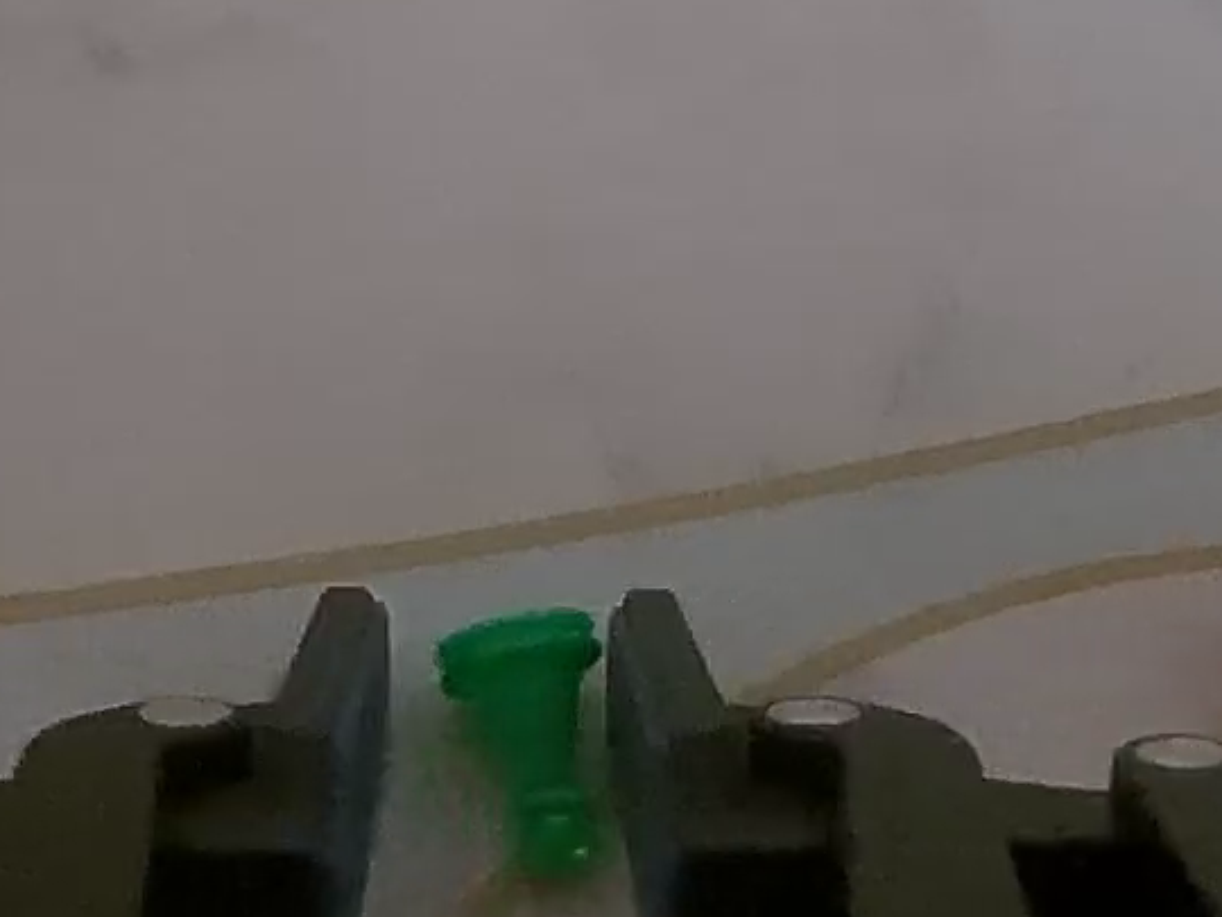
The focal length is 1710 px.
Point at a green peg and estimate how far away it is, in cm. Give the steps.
Pixel: (517, 675)
Opposite edges: (519, 616), (519, 866)
Size in the image = 866 − 616 = 250 px
Real size ≈ 2.4 cm
Distance = focal length × real size / size in the image = 1710 × 2.4 / 250 = 16.4 cm
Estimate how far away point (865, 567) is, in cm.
18.1
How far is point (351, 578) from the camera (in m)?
0.176
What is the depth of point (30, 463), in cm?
18.4
